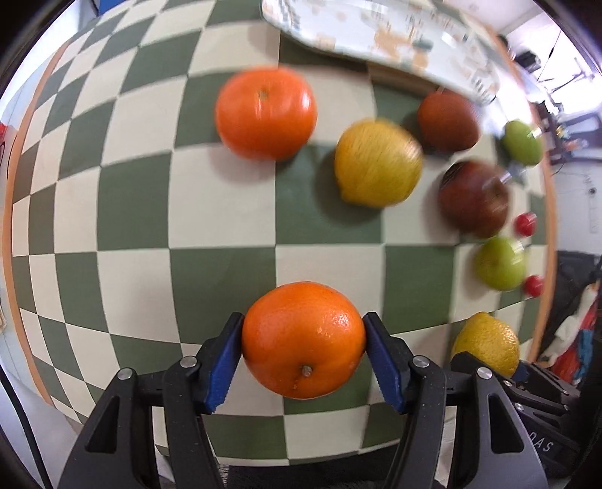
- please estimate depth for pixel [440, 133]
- In camera coordinates, pixel [440, 133] has a depth of 4.9in.
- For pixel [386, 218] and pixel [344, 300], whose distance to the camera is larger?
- In this photo, of pixel [386, 218] and pixel [344, 300], the more distant one is pixel [386, 218].
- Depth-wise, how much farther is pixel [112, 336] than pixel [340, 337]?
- Pixel [112, 336] is more remote from the camera than pixel [340, 337] by 1.7in.
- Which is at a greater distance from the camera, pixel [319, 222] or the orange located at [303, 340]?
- Comparing the orange located at [303, 340] and pixel [319, 222], the more distant object is pixel [319, 222].
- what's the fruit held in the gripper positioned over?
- It's over a green and cream checkered tabletop.
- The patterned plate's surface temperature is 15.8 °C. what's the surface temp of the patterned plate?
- 15.8 °C
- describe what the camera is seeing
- A gripper holds an orange citrus fruit above a green and cream checkered surface with other assorted fruits and a patterned plate on it.
